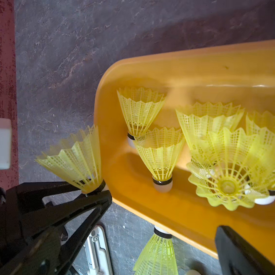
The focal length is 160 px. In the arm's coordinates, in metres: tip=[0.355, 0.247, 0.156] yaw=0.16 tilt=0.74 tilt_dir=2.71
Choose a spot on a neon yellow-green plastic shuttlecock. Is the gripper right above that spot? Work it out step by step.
Neon yellow-green plastic shuttlecock: at (75, 163)
Spot straight below the gripper: (205, 180)
Offset right in the picture ~ -0.090 m
Offset up in the picture ~ 0.029 m
Picture right, in the arm's axes = (cos(yaw), sin(yaw)) = (cos(0.16), sin(0.16)) = (0.987, 0.159)
Picture up, in the arm's axes = (-sin(yaw), cos(yaw)) = (-0.159, 0.987)
Move = offset right * picture right + offset up * picture up = -0.090 * (0.987, 0.159) + 0.029 * (-0.159, 0.987) = (-0.093, 0.014) m
Goal = tip + move = (0.355, 0.247) + (-0.093, 0.014) = (0.262, 0.261) m
Distance to move = sqrt((-0.093)**2 + 0.014**2) = 0.094 m
Lined up (within 0.02 m)? 0.094 >= 0.02, so no
